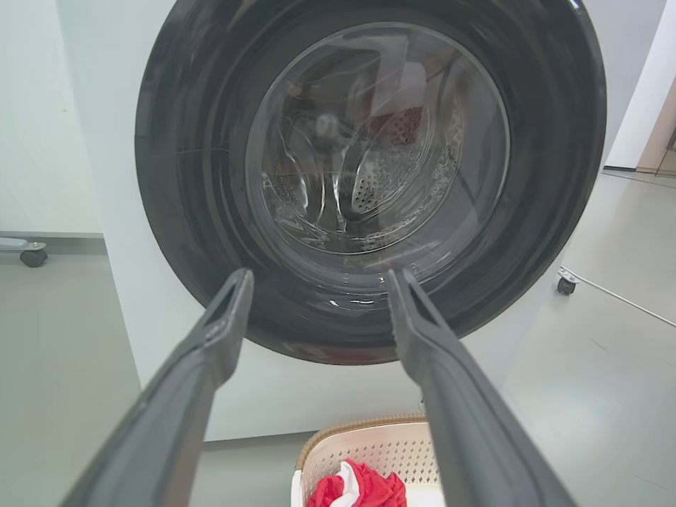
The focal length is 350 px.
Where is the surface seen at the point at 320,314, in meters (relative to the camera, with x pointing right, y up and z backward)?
(-0.023, -0.079, -0.440)

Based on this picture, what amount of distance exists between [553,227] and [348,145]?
0.27 m

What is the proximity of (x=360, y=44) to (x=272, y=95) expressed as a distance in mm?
93

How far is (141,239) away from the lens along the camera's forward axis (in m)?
0.37

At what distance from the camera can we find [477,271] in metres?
0.46

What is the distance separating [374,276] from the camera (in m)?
0.46

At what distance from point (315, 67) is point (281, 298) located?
25.4 cm

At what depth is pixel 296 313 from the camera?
0.43m

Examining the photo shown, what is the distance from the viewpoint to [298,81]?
0.34 m

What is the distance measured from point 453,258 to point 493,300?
2.98 inches

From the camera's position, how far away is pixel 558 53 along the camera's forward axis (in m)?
0.34

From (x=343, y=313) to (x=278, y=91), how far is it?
0.27 meters

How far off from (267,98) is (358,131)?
0.383 feet

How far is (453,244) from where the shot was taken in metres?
0.46

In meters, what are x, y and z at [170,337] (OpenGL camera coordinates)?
(-0.220, -0.111, -0.434)

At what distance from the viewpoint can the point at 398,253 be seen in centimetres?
46.8

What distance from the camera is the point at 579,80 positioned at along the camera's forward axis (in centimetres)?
35.3

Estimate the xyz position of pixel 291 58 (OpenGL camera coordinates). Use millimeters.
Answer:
(-42, 178, -317)
